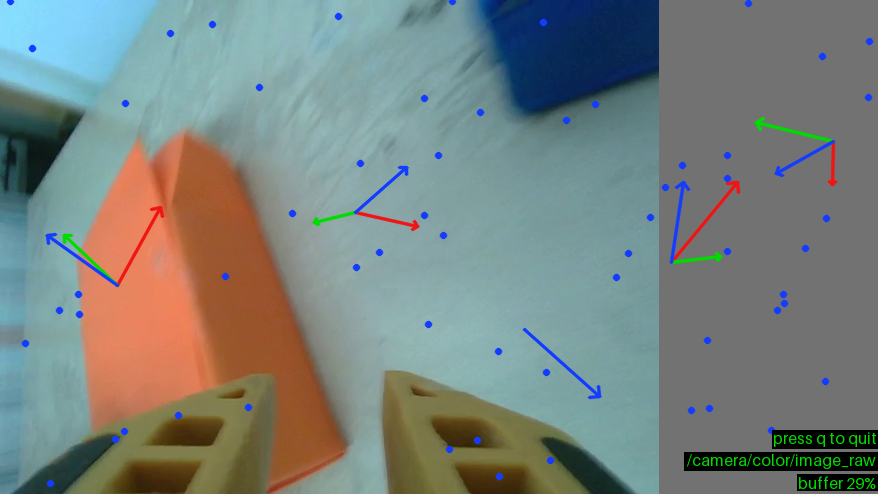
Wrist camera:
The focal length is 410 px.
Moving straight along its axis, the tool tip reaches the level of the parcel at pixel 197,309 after ten centimetres.
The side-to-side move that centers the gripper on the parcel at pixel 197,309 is seven centimetres to the left.
